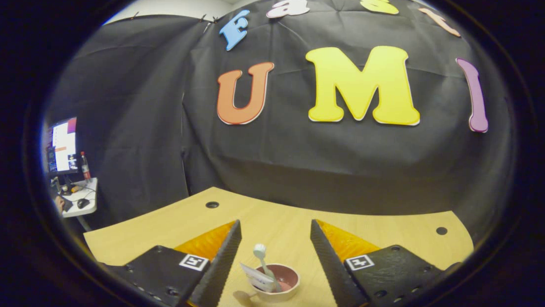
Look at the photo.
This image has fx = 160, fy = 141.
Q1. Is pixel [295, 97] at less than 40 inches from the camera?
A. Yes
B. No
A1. A

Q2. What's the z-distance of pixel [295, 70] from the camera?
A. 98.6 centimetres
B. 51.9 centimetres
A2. B

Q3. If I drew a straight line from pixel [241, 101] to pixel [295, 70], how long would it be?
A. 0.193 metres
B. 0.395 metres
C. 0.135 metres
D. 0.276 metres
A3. D

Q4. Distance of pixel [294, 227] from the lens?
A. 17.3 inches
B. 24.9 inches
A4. A

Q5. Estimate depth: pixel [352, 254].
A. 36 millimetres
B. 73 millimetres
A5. B

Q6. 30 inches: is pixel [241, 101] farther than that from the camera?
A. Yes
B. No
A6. B

